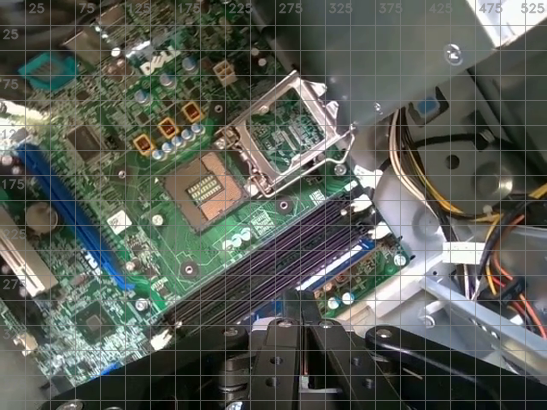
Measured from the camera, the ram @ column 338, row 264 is 19.6 centimeters away.
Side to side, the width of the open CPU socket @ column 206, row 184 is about 4.0 centimeters.
